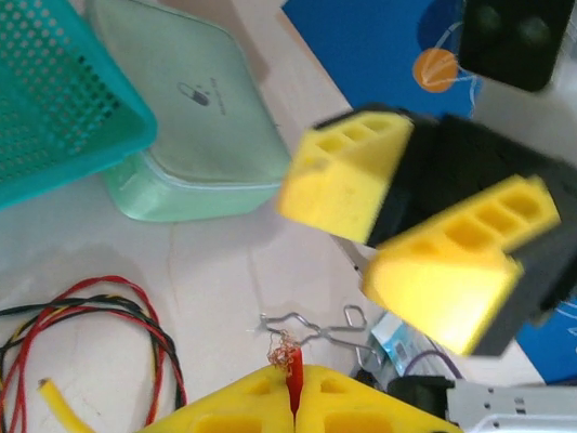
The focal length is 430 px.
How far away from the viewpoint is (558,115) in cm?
15.7

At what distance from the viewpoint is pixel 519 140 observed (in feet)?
0.553

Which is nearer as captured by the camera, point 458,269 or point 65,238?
point 458,269

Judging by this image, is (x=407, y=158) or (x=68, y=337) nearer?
(x=407, y=158)

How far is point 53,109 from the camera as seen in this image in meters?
0.429

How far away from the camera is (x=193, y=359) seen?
0.429 m

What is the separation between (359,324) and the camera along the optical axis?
2.117 feet

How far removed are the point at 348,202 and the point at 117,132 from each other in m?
0.310

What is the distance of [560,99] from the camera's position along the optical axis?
154 mm

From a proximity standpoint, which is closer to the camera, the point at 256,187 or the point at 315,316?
the point at 256,187

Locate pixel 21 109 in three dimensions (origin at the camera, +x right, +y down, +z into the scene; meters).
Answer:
(-0.269, -0.107, 0.429)

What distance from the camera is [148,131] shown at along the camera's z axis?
39.3 centimetres

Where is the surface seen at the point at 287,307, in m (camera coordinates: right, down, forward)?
(-0.001, 0.121, 0.558)

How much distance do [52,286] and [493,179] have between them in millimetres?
363

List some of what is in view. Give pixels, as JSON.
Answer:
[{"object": "red cable", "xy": [294, 364]}]

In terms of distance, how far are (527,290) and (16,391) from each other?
1.168 ft

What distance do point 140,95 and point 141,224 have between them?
5.45 inches

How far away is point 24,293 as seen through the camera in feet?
1.158
